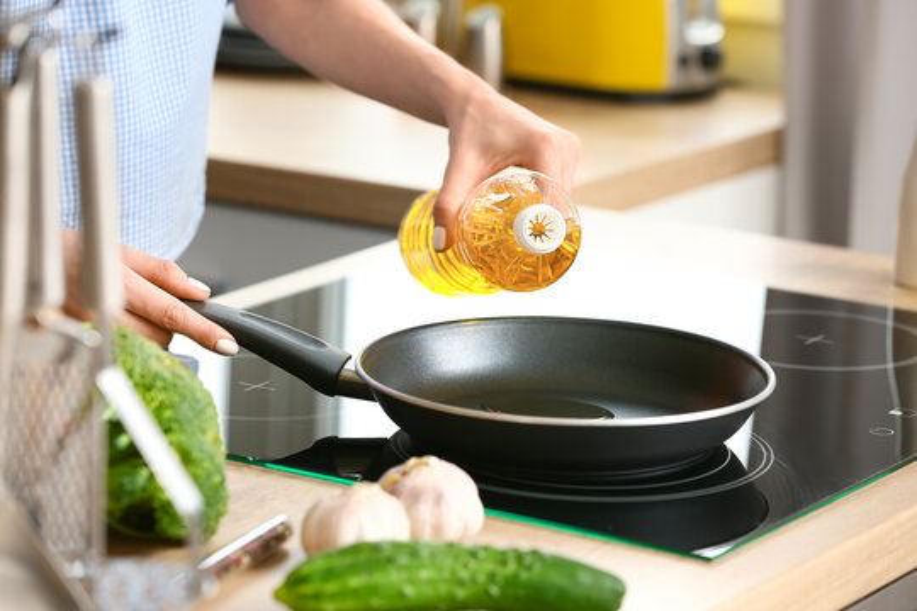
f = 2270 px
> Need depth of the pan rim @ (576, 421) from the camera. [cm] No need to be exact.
128
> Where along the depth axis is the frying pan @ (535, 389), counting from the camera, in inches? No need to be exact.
59
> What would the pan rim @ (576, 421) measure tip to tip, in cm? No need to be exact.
25
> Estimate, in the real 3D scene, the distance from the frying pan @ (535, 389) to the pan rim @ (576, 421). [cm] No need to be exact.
22
